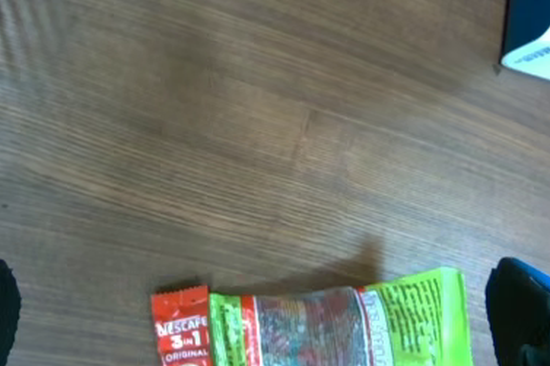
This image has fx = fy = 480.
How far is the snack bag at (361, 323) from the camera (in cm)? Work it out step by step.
Physical span ≈ 16.7 cm
Edge pixels: (206, 323), (467, 323)
Apparent span = 467 - 206 = 261 px
Distance from the camera = focal length × physical span / apparent span = 480 × 16.7 / 261 = 30.7 cm
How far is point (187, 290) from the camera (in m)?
0.289
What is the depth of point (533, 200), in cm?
38.3
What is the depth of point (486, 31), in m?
0.386
